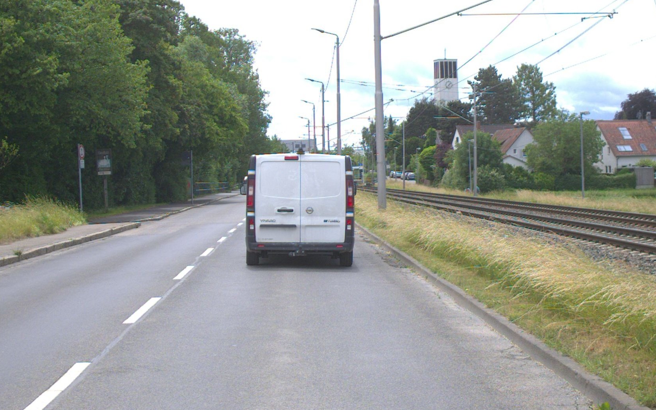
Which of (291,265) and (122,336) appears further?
(291,265)

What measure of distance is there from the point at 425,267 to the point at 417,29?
607 inches

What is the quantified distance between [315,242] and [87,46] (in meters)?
33.8

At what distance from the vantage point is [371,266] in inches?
921

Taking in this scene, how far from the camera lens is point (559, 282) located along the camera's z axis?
12092 mm

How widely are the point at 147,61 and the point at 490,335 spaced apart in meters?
52.7

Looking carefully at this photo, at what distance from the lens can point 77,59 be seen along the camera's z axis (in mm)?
54177

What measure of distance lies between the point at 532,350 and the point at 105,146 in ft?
167

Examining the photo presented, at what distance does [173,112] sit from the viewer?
6534cm

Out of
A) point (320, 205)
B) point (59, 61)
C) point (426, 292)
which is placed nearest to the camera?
point (426, 292)

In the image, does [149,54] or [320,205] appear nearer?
[320,205]

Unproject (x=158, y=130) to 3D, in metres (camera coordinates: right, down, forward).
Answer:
(-8.07, -3.50, 64.12)

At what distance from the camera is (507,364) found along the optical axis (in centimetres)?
1110

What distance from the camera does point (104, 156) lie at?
64597mm

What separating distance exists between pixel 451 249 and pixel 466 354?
10.8 m

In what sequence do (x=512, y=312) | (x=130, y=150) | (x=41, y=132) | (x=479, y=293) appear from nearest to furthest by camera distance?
(x=512, y=312) < (x=479, y=293) < (x=41, y=132) < (x=130, y=150)

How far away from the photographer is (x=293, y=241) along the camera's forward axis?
21.9 metres

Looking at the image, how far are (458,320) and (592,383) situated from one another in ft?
16.7

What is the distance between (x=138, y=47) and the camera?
55552mm

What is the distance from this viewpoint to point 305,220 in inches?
863

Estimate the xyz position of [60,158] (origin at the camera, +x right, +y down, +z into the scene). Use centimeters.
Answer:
(-1135, -195, 5705)

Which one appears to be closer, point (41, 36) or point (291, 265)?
point (291, 265)

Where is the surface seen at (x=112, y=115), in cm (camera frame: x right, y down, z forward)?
(-911, -374, 5682)
